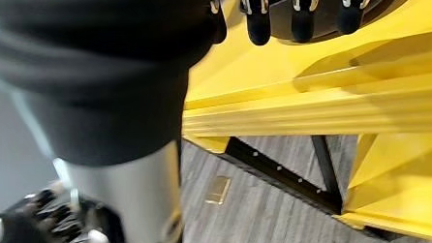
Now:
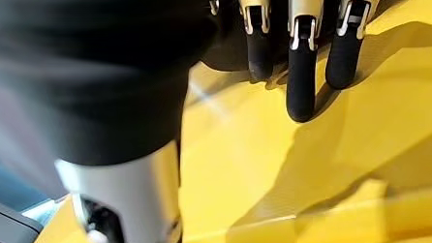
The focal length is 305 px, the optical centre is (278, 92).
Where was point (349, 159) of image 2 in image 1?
[325, 64]
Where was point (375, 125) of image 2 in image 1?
[343, 48]
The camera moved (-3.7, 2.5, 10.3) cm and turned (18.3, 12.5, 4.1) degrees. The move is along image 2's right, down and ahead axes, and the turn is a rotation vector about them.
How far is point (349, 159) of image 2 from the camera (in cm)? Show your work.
In image 1: (325, 64)
Lens distortion: small
With the camera's turn undone = (325, 64) rotated by (-18.3, -12.5, -4.1) degrees = (259, 162)
Parallax in x = 259 - 349 = -90 px
Pixels from centre = 259 - 278 = -19 px
Depth = (focal length * move right - pixels from centre * move ahead) / parallax = (305 * (-3.7) - (-19) * 10.3) / (-90) = (-1128.5 - (-195.7)) / (-90) = -932.8 / (-90) = 10.4 cm
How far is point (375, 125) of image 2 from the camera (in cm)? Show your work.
In image 1: (343, 48)
Lens distortion: small
With the camera's turn undone = (343, 48) rotated by (-18.3, -12.5, -4.1) degrees = (275, 144)
Parallax in x = 275 - 375 = -100 px
Pixels from centre = 275 - 278 = -3 px
Depth = (focal length * move right - pixels from centre * move ahead) / parallax = (305 * (-3.7) - (-3) * 10.3) / (-100) = (-1128.5 - (-30.9)) / (-100) = -1097.6 / (-100) = 11.0 cm
